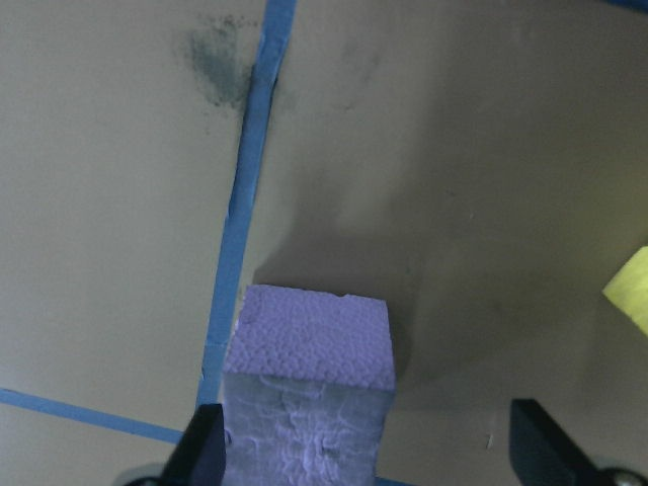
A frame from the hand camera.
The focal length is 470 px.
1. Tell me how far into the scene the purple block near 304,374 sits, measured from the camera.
About 15 cm from the camera.
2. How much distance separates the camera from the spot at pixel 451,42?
Looks like 16 cm.
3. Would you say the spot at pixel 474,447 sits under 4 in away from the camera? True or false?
false
